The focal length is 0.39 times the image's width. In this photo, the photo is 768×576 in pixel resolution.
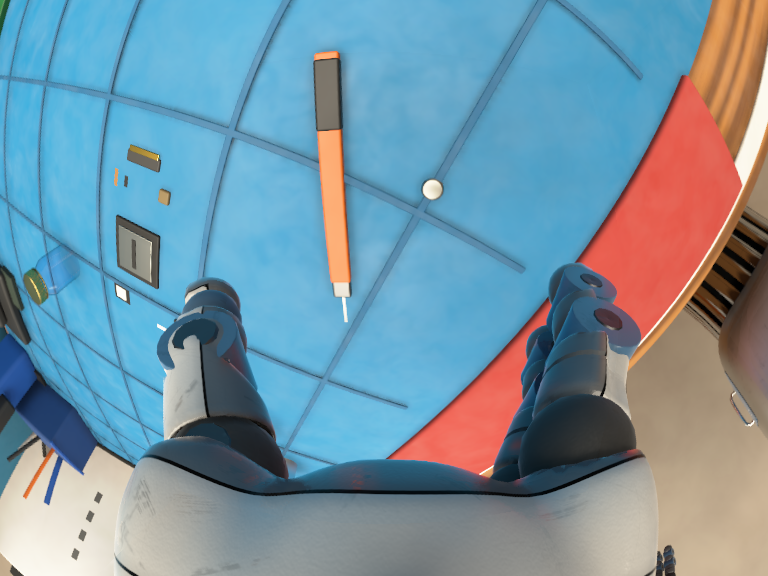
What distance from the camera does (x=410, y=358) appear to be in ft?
0.931

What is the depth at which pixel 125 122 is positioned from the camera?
0.536 feet

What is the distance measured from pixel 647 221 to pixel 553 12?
187 mm

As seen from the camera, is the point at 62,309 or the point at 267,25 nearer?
the point at 267,25

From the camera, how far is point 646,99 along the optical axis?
0.140 m

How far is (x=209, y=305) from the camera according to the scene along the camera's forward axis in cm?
9.1

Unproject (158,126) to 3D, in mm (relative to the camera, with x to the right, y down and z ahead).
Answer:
(-182, -131, 170)

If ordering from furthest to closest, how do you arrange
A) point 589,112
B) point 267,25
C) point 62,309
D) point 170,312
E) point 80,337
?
point 80,337 > point 62,309 > point 170,312 > point 589,112 > point 267,25

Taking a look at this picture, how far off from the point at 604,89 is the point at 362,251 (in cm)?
23.1

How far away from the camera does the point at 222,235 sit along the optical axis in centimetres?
22.2

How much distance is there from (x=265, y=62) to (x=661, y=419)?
1746mm

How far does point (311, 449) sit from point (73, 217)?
452 millimetres

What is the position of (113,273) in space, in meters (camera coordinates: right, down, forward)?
(-0.310, -0.017, 0.246)

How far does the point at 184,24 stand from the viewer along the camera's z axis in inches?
4.99

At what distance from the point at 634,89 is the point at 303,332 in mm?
360

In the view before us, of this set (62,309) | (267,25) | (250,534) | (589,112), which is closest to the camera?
(250,534)

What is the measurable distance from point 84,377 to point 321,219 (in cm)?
64.2

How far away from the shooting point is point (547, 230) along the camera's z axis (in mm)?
210

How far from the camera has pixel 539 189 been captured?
19.3cm

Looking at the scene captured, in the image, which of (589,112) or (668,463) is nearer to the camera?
(589,112)

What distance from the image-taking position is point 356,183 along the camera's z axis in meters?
0.196

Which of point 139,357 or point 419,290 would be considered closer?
point 419,290

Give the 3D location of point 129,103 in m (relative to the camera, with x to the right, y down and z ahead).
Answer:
(-0.214, -0.155, 0.153)
